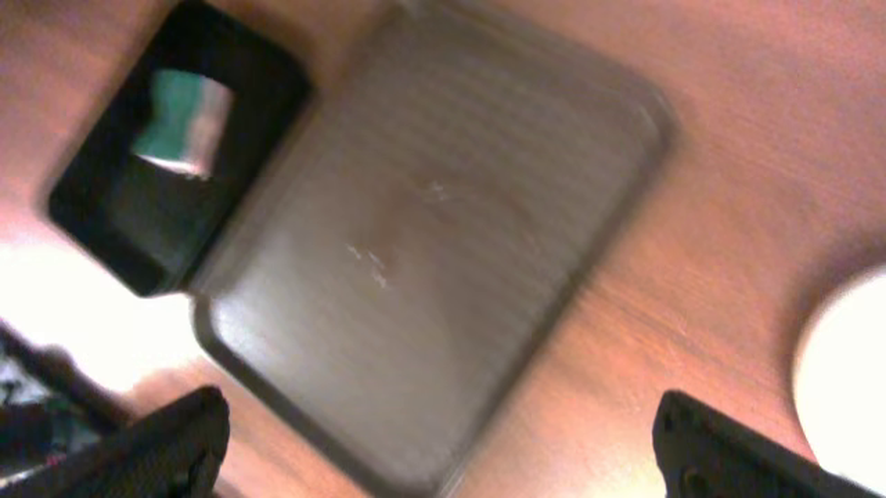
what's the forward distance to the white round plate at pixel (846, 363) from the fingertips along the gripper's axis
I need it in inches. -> approx. 7.4 inches
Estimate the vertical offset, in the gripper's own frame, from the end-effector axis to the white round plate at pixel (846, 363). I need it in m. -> 0.139 meters down
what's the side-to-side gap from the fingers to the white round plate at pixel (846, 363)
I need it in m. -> 0.293 meters to the right
